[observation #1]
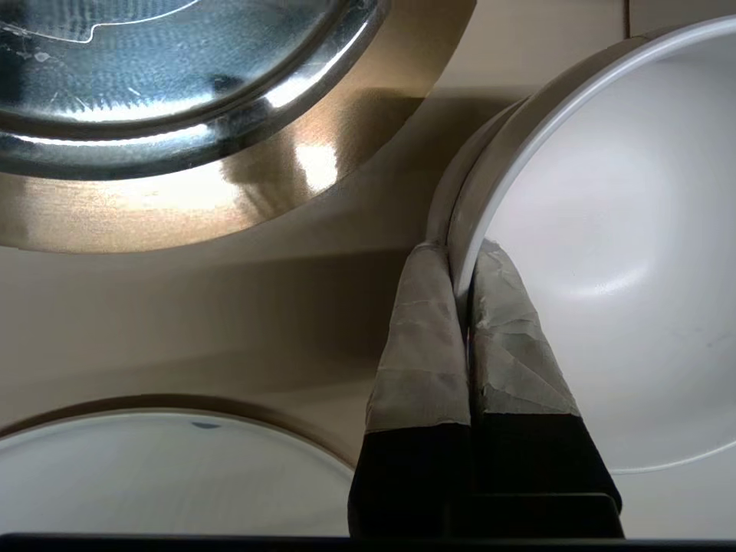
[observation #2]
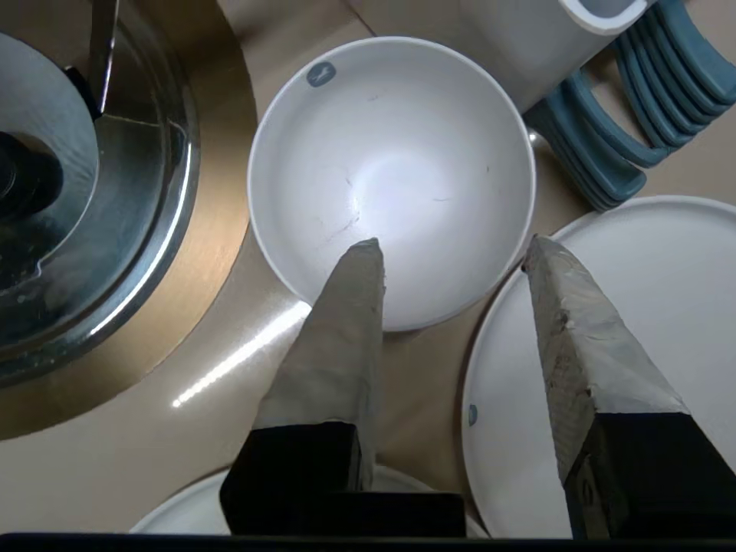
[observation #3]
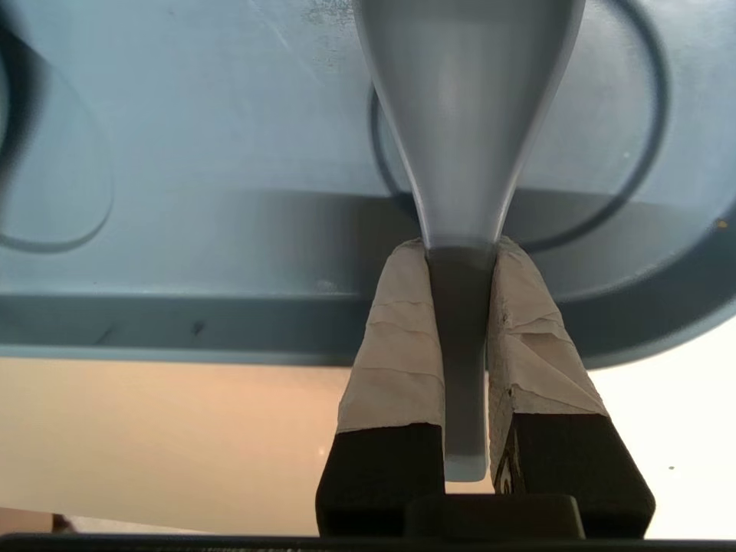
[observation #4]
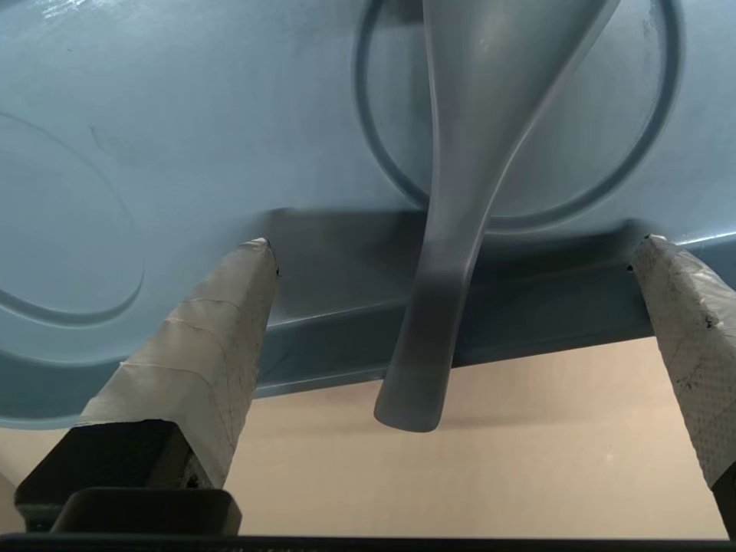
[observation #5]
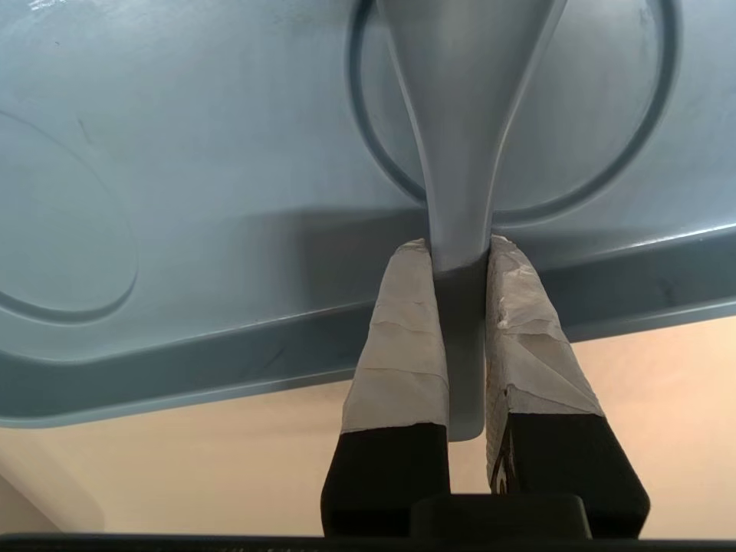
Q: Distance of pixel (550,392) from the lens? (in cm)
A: 8.2
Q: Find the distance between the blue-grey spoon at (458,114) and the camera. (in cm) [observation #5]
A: 10.4
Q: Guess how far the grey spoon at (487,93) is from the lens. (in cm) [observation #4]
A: 8.8
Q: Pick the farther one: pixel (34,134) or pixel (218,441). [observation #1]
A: pixel (218,441)
